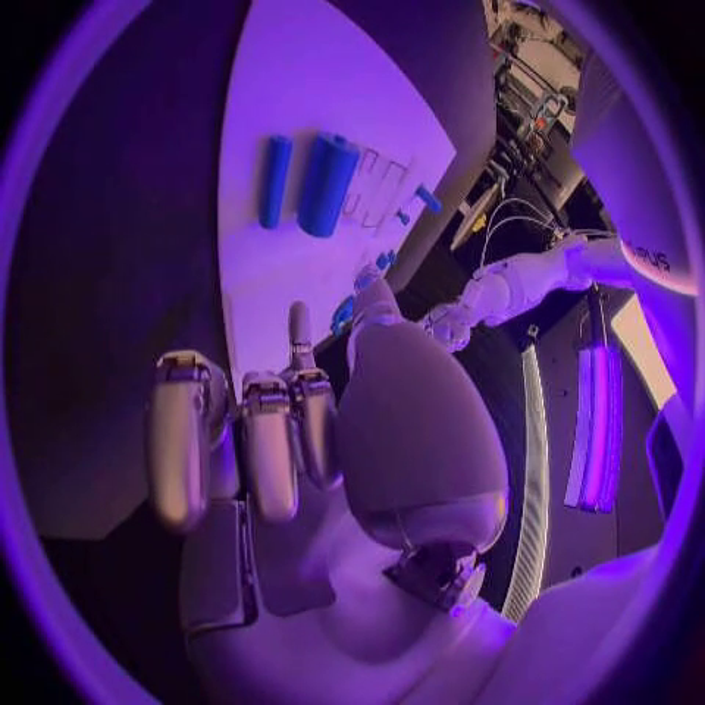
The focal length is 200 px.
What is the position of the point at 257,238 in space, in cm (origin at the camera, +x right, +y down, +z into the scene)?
(-7.0, -7.1, 13.5)

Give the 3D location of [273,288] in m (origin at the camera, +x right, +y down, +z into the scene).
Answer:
(-0.076, -0.053, 0.193)

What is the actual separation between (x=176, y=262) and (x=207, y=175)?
0.05m

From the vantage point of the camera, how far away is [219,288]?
137mm

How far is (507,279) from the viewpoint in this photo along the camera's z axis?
351mm

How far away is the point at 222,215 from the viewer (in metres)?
0.10

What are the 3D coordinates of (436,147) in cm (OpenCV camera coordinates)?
(13.4, -24.4, 21.6)

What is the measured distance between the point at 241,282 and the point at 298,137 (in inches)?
4.08

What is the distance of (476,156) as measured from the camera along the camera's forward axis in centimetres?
35.7

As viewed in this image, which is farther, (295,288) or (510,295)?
(510,295)

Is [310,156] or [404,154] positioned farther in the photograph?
[404,154]

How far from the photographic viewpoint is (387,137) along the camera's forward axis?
14.9 centimetres

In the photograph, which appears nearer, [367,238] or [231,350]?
[231,350]

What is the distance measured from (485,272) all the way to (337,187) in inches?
16.40

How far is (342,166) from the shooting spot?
11.0 cm

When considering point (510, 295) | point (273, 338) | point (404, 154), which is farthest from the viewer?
point (510, 295)

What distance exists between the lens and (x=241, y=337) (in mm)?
202

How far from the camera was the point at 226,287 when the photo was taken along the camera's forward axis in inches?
5.57

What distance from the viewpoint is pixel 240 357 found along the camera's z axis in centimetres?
22.7

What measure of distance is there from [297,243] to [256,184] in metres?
0.07

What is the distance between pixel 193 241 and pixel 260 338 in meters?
0.15

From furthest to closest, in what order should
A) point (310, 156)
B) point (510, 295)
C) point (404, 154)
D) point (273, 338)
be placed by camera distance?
point (510, 295)
point (273, 338)
point (404, 154)
point (310, 156)

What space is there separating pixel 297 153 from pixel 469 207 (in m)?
1.81
